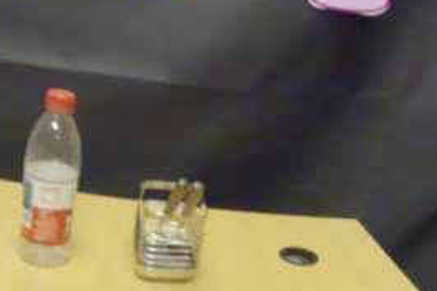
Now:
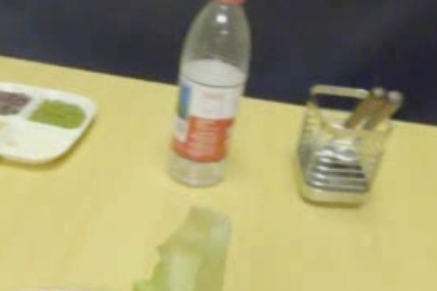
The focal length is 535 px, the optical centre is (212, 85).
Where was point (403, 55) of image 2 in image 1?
[241, 153]
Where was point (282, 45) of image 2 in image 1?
[131, 148]
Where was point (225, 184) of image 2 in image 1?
[70, 264]
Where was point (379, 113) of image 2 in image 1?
[189, 200]
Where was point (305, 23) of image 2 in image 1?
[153, 128]
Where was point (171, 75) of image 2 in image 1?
[18, 174]
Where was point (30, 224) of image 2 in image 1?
out of view
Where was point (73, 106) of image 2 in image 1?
out of view
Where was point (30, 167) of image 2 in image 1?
out of view
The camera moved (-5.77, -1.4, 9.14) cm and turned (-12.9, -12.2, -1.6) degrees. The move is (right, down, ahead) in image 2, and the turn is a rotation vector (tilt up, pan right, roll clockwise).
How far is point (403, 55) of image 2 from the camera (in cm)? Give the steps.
Match in image 1: (241, 153)
Lens distortion: too large to triangulate
Depth: about 83.5 cm
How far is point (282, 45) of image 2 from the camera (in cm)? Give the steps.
Match in image 1: (131, 148)
Lens distortion: too large to triangulate
Depth: about 83.7 cm
